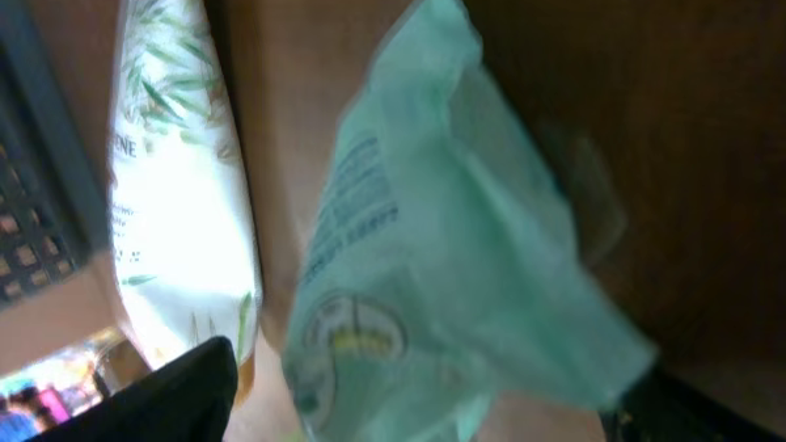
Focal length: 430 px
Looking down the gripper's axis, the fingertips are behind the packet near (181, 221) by 3.4 inches.
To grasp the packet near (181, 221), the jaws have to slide left.
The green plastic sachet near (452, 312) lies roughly 0.9 inches from the fingertips.
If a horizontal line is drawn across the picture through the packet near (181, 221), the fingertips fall below it.
